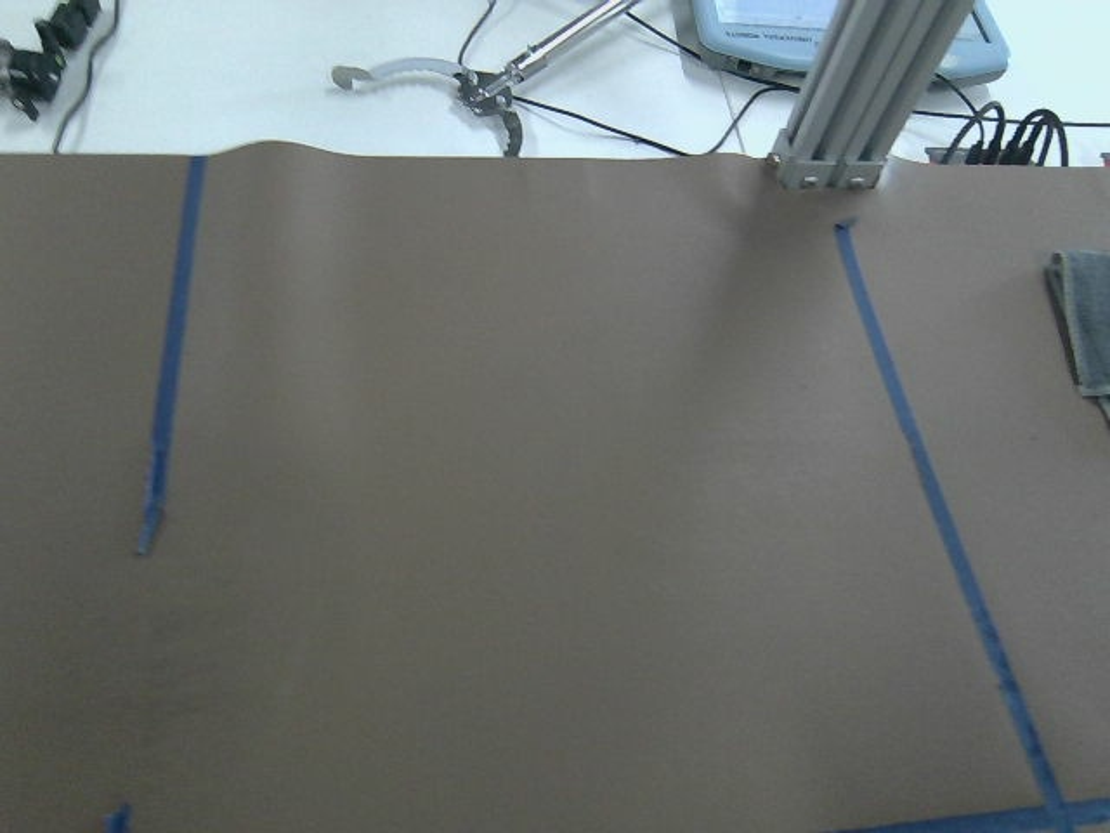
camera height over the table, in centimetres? 37.2 centimetres
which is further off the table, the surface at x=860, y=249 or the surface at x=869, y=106 The surface at x=869, y=106
